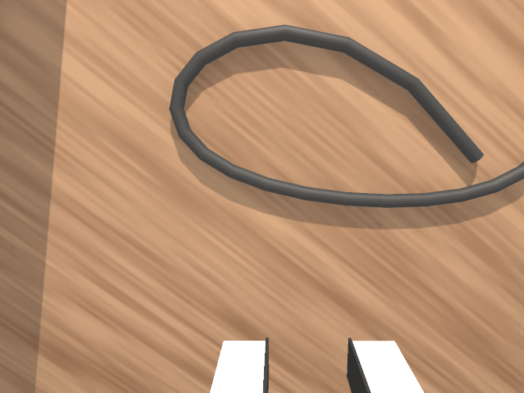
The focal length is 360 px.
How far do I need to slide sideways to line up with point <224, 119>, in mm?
28 millimeters left or so.
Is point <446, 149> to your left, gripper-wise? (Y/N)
N
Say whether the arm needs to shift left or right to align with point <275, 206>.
Left, no doubt.
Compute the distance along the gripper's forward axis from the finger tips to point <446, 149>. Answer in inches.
Estimated 0.6 inches.
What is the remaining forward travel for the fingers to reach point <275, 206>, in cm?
About 1.4 centimeters along the axis.
